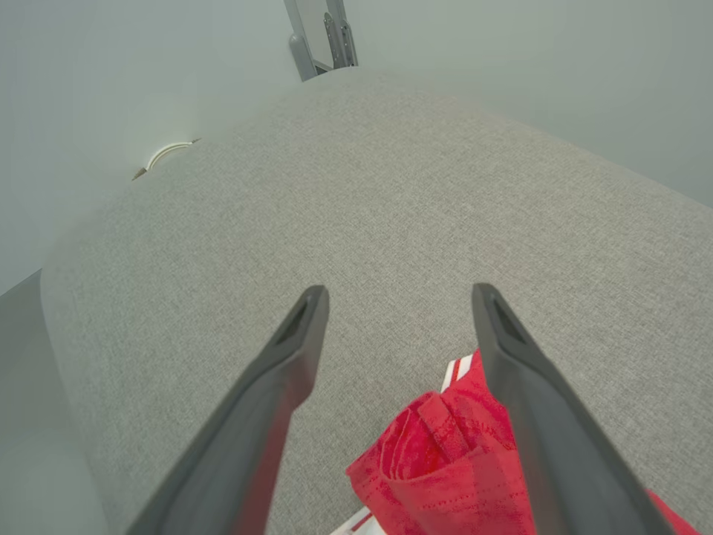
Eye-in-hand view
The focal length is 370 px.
- What's the distance from my viewpoint to the spot at pixel (x=343, y=79) in cm?
= 47.1
- For the spot at pixel (x=425, y=380) and the spot at pixel (x=555, y=217), which is farther from the camera?
= spot at pixel (x=555, y=217)
- How far off is the spot at pixel (x=140, y=403) from whoever took this picture in cm?
= 27.8
- Which has the larger distance to the camera, the spot at pixel (x=229, y=240) or the spot at pixel (x=572, y=351)?
= spot at pixel (x=229, y=240)
- What is the true 3D distance from the spot at pixel (x=425, y=380) to the spot at pixel (x=555, y=217) in cm?
= 16.5
